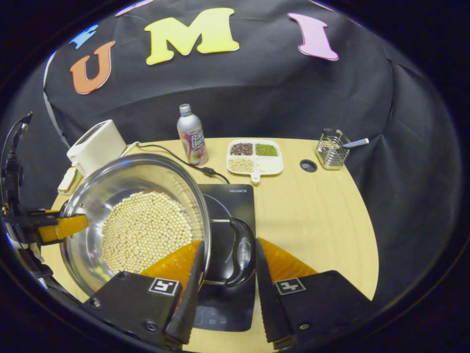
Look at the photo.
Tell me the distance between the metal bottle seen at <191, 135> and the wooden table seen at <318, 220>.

around 14.9in

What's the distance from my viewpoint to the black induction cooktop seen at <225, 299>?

around 6.4in

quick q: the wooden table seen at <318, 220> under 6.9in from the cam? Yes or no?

no

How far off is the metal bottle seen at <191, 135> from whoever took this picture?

around 14.9in

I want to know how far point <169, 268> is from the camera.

around 3.4in

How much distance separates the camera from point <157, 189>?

around 9.6in

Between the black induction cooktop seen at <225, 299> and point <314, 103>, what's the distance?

around 28.4in

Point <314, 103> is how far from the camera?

around 20.3in

